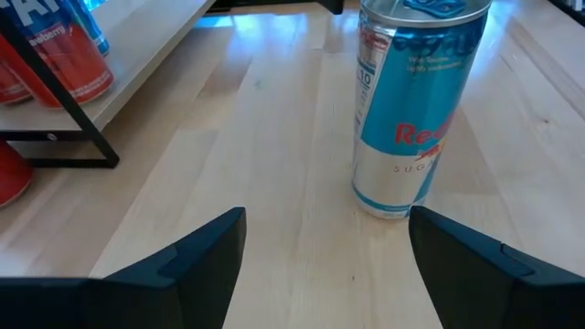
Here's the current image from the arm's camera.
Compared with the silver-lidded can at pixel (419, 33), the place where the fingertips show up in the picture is lower.
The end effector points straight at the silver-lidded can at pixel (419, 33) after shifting 0.039 metres right and 0.066 metres up.
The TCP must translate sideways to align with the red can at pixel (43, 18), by 0.193 metres left.
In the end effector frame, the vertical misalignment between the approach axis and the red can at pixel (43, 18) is 0.084 metres up.
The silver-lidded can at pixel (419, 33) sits 0.116 metres from the camera.
